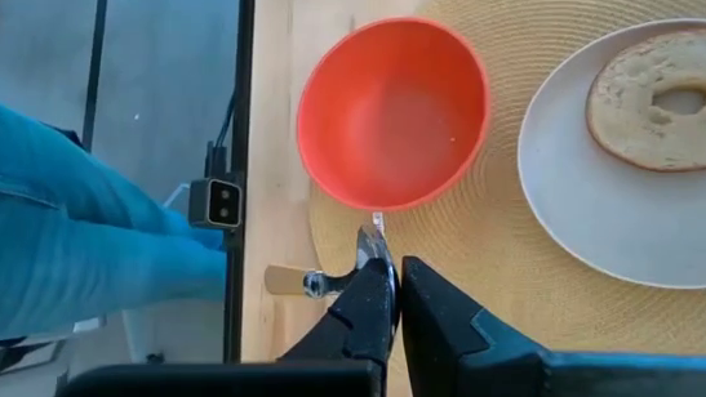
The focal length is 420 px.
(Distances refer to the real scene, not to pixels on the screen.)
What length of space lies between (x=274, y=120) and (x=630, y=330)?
14.33 inches

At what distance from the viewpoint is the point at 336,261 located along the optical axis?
0.386 meters

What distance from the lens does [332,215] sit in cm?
39.5

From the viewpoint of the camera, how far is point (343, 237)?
15.23 inches

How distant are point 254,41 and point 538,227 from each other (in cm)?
35.7

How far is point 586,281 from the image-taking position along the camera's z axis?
0.305 meters

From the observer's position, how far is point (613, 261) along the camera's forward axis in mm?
287

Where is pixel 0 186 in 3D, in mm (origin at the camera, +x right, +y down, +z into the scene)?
(-508, -18, 598)

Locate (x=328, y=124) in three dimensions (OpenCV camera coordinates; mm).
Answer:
(-21, -64, 366)

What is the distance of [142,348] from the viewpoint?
4.950ft

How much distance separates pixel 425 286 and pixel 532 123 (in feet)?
0.927

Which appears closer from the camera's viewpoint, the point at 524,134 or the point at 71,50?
the point at 524,134

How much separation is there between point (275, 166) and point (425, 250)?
0.178 meters

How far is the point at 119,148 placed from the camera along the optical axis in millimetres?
1717

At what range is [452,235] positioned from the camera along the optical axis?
349 millimetres

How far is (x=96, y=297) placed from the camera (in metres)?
0.760

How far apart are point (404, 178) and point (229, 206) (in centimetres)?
17.6

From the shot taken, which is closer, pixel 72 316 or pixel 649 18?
pixel 649 18

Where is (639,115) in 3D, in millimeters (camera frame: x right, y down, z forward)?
(201, -58, 290)

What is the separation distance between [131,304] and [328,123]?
72.1 cm

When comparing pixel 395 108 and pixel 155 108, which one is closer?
pixel 395 108

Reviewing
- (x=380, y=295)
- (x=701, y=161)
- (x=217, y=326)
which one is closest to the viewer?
(x=380, y=295)

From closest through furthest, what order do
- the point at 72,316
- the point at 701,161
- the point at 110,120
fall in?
the point at 701,161 < the point at 72,316 < the point at 110,120
